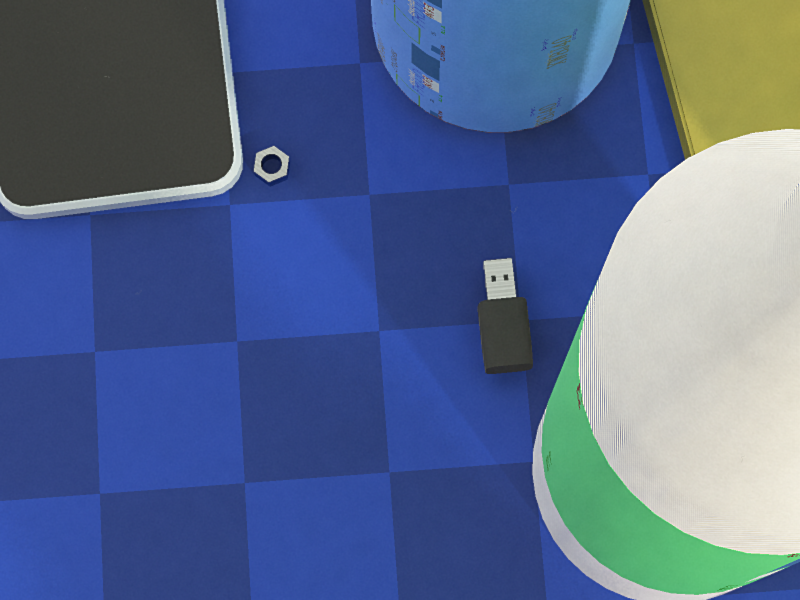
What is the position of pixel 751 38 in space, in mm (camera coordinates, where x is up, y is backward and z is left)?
(77, -528, -103)

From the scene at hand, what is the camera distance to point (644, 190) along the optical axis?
20.80 inches

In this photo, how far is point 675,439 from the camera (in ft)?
1.03

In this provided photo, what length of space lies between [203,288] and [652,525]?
19.4 cm

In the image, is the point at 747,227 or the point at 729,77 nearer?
the point at 747,227

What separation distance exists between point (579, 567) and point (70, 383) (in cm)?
15.4

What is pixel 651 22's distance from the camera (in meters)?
0.54

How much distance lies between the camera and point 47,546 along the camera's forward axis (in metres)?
0.51

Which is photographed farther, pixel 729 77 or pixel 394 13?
pixel 729 77

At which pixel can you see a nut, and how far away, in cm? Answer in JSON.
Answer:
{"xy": [266, 157], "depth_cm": 52.9}

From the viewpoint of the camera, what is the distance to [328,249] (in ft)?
1.72

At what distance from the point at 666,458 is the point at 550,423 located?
12.2 cm

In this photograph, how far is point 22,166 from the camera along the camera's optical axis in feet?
1.72

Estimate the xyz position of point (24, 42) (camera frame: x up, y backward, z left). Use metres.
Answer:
(0.076, -0.532, 0.111)

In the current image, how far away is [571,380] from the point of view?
38.0cm

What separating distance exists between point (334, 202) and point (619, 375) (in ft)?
0.72

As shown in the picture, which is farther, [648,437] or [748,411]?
[648,437]

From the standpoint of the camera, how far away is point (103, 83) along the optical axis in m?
0.53
